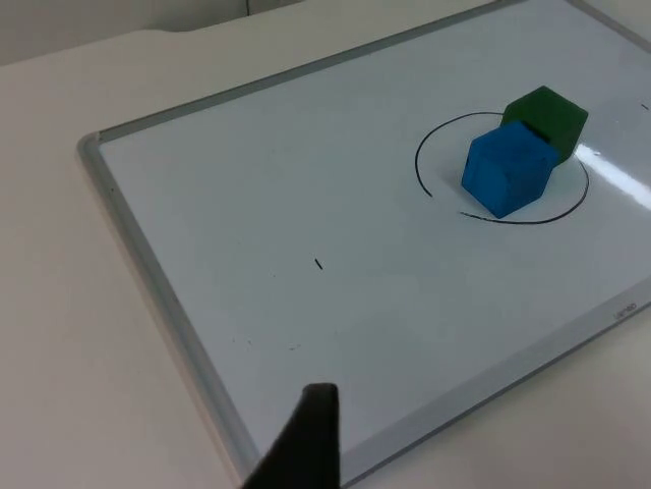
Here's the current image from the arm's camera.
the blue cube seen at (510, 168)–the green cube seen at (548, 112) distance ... 7.8 cm
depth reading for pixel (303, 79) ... 63.9 cm
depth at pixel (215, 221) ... 51.1 cm
